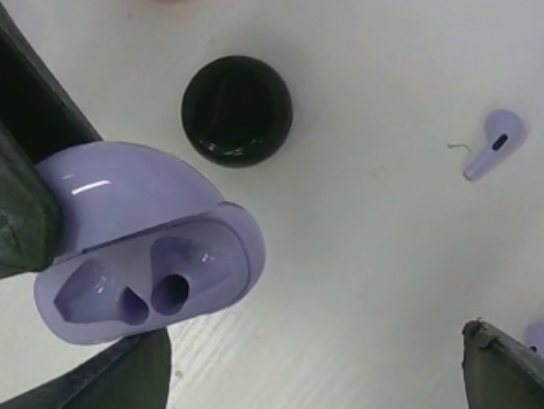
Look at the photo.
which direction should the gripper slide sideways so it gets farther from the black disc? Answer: right
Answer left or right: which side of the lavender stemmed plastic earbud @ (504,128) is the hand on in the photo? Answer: left
